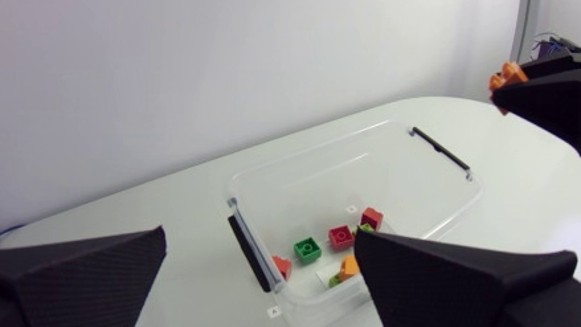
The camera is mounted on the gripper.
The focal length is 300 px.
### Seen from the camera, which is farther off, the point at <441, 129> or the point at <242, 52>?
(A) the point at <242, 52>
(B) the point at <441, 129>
(B) the point at <441, 129>

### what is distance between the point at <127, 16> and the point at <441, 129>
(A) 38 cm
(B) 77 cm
(B) 77 cm

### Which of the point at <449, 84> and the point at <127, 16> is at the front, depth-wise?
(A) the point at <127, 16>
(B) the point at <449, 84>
(A) the point at <127, 16>

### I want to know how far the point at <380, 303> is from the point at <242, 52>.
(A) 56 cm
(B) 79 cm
(A) 56 cm

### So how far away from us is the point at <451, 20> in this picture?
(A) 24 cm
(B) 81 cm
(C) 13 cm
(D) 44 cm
(B) 81 cm

